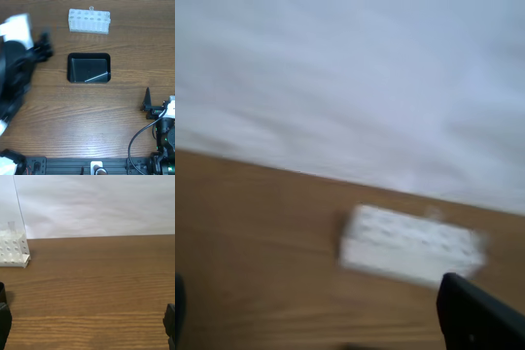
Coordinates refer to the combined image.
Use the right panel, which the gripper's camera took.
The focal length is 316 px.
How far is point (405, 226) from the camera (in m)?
0.45
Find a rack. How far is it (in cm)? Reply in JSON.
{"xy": [411, 246], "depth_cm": 43.4}
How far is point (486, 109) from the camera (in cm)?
49.6
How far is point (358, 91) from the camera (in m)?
0.49
